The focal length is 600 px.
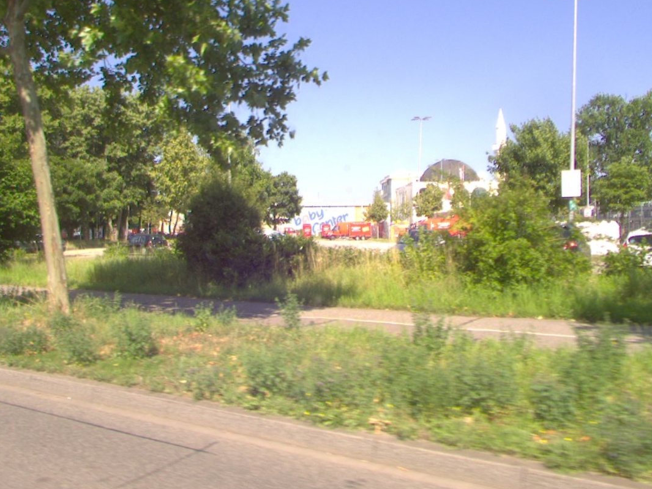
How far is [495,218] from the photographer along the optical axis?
43.0ft

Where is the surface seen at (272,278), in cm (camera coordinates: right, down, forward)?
(-142, 87, 1588)

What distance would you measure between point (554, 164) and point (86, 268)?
23.9 meters

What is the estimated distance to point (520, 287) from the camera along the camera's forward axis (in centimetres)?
1240

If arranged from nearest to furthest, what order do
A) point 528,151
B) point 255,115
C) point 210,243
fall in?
point 255,115 < point 210,243 < point 528,151

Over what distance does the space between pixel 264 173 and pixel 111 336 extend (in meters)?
38.7

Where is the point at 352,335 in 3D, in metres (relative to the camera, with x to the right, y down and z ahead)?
(0.36, 1.22, 8.41)

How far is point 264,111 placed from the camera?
10.7 metres

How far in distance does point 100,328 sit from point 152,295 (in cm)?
722

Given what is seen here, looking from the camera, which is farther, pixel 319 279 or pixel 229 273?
pixel 229 273

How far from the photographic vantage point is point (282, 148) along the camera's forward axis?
1116 cm

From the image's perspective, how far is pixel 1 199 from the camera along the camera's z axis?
23.9 meters

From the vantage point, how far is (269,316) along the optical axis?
11.5 metres

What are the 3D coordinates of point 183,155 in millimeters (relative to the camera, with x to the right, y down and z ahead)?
(-6741, -4039, 28000)

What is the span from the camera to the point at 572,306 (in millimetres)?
11270

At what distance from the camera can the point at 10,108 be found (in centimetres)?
5933

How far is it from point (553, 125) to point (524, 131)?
5.02 ft

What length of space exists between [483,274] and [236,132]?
20.3 ft

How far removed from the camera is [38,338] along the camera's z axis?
7.03 metres

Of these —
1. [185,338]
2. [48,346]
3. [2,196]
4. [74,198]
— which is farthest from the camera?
[74,198]

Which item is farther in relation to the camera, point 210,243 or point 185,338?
point 210,243

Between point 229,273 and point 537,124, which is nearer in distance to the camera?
point 229,273

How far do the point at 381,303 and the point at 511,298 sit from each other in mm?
2666
